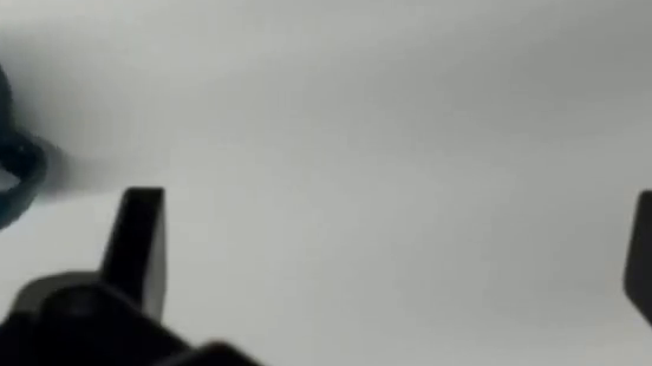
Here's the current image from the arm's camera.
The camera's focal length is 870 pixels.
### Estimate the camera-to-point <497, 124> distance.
47.6 centimeters

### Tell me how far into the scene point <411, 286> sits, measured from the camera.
52.4 centimeters

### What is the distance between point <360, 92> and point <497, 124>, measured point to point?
7.5 centimeters

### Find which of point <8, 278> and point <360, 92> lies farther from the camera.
Point <8, 278>

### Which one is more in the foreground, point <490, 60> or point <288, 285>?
Point <490, 60>

